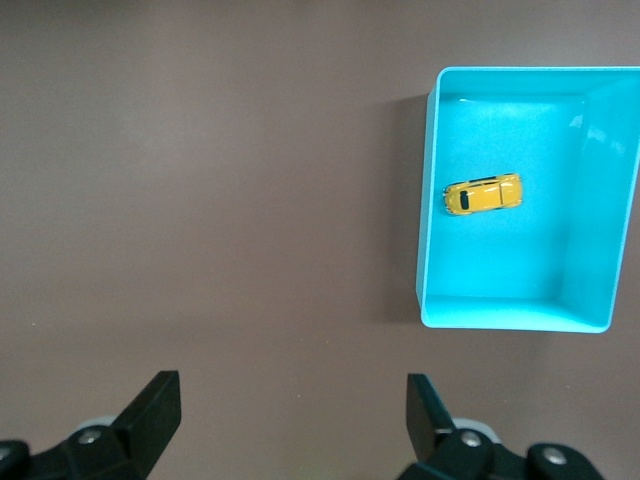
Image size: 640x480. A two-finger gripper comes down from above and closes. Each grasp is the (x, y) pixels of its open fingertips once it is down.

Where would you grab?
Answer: [[478, 172], [481, 215]]

